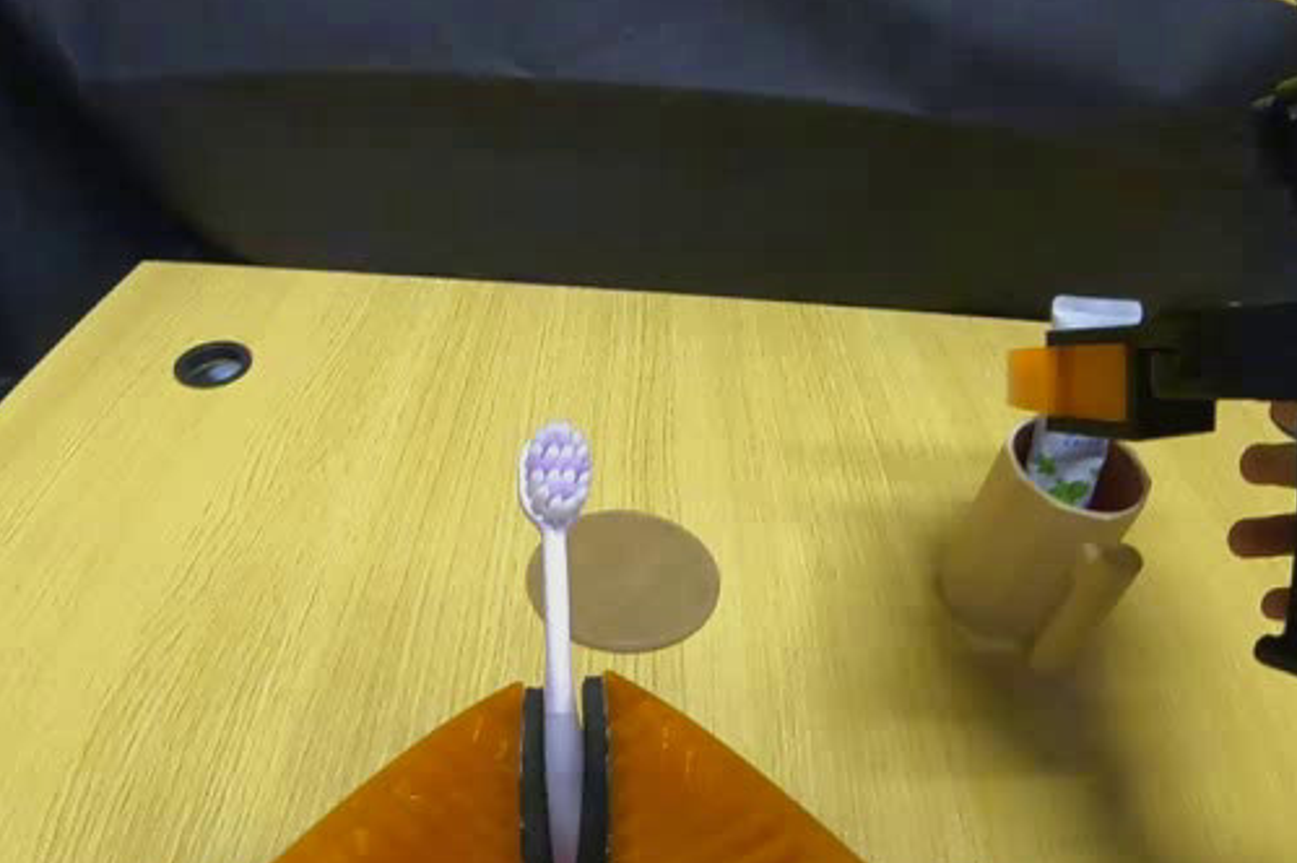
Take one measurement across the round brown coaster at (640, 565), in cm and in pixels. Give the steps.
Real size ≈ 7.0 cm
Edges: (570, 580), (718, 580)
Apparent size = 718 − 570 = 148 px
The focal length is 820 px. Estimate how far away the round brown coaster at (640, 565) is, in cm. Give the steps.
Depth = focal length × real size / apparent size = 820 × 7.0 / 148 = 38.8 cm
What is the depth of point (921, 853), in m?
0.24
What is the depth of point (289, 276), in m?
0.61
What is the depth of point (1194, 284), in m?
0.59
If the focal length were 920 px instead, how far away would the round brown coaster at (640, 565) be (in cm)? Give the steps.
Depth = focal length × real size / apparent size = 920 × 7.0 / 148 = 43.5 cm
